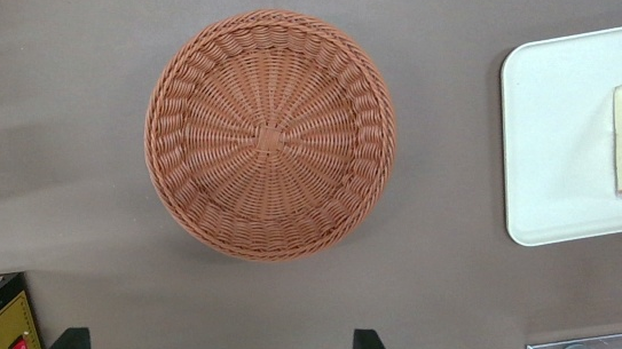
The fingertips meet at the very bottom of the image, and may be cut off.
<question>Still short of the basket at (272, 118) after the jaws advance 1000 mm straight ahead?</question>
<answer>no</answer>
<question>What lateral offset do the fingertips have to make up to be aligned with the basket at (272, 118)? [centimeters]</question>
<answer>right 3.1 cm</answer>
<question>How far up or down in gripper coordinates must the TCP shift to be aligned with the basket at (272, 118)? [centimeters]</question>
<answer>up 8.0 cm</answer>
